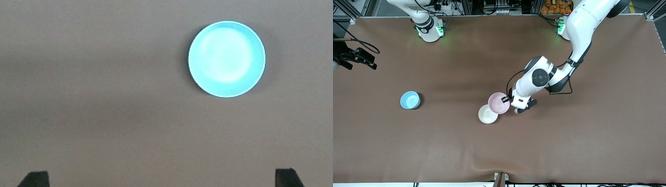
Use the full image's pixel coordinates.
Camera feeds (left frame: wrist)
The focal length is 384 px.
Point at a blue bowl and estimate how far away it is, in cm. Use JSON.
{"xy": [226, 58], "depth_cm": 63.5}
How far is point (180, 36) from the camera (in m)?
0.64
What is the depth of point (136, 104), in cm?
64.9
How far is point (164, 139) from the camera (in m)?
0.66
